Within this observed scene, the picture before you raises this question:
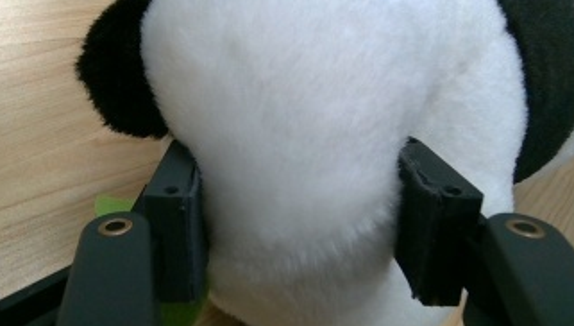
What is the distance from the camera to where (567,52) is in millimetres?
129

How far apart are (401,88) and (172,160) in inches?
2.16

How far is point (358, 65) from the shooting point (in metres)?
0.087

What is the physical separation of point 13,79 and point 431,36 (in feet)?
0.508

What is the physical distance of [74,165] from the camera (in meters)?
0.139

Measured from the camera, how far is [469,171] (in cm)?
10.0

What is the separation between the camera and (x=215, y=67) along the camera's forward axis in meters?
0.087

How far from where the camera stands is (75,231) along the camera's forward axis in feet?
0.412

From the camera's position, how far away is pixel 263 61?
8.5 cm

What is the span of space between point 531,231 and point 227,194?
6.0 cm

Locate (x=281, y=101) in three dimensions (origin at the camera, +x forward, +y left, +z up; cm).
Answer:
(8.6, 0.1, 1.4)

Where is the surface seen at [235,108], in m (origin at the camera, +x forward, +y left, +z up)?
(0.089, 0.012, 0.013)

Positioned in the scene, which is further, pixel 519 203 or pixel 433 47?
pixel 519 203

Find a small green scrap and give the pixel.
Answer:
(109,205)

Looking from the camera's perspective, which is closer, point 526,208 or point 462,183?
point 462,183

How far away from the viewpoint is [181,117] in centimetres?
9.3
